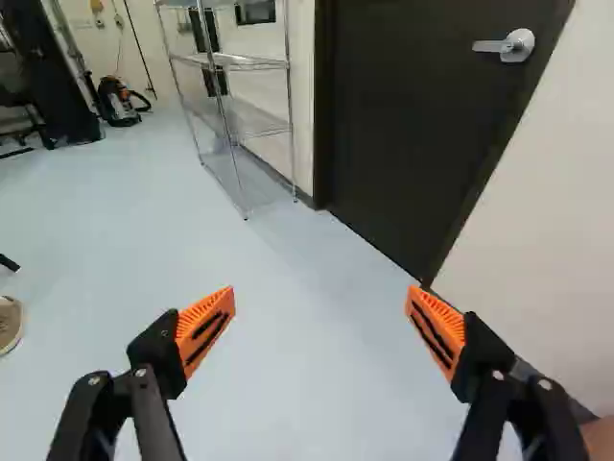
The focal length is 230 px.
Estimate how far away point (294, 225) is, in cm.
149.9
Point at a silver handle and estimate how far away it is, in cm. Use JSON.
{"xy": [516, 47], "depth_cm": 54.6}
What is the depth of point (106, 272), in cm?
120.4
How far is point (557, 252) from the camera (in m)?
0.603
